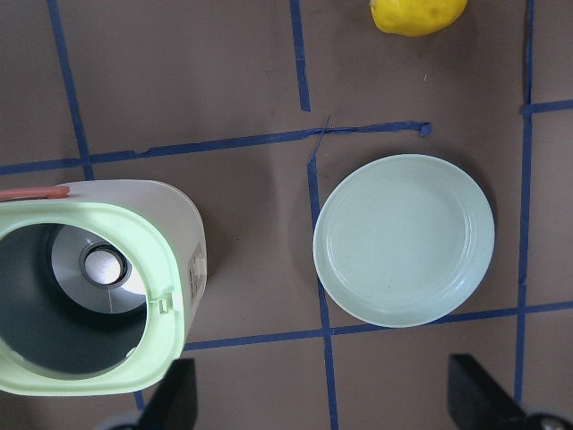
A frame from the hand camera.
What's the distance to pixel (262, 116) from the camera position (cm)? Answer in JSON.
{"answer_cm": 44.3}
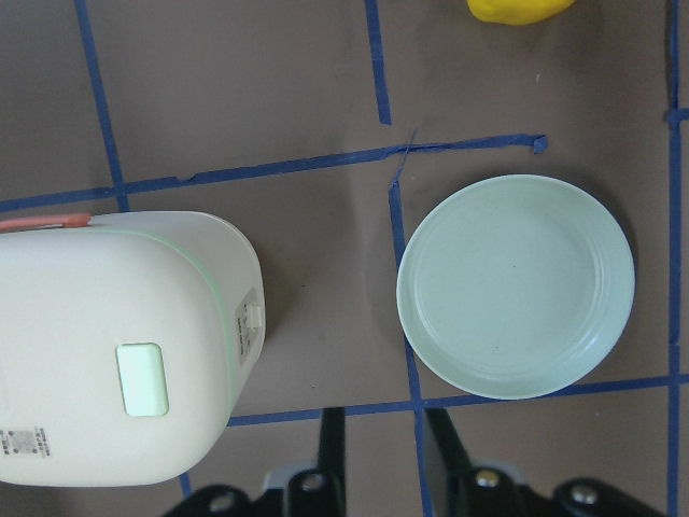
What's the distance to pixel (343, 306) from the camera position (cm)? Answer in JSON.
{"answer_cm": 46.2}
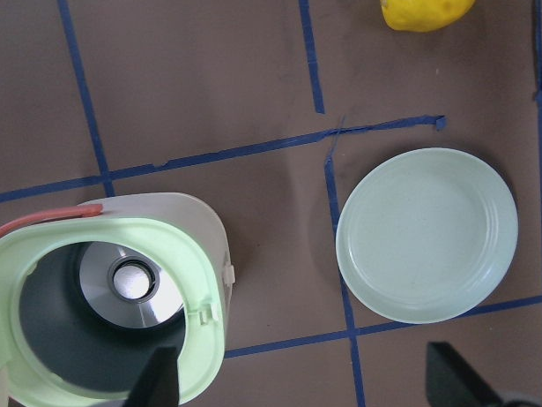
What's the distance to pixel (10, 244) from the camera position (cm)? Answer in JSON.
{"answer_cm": 29.2}
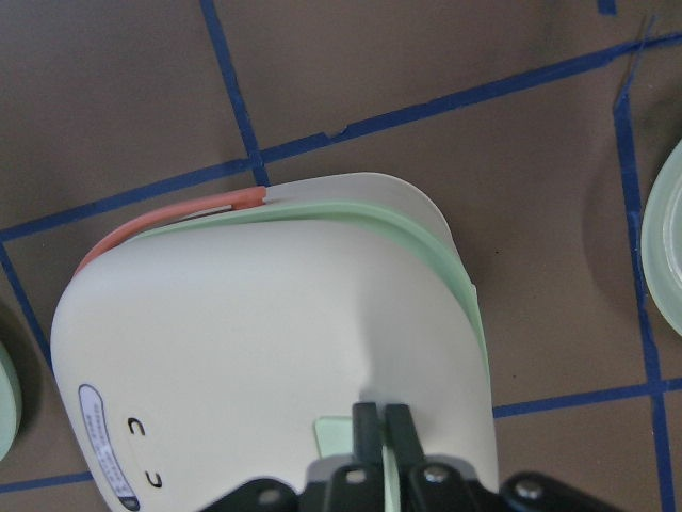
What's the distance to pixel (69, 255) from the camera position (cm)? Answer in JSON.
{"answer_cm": 40.2}
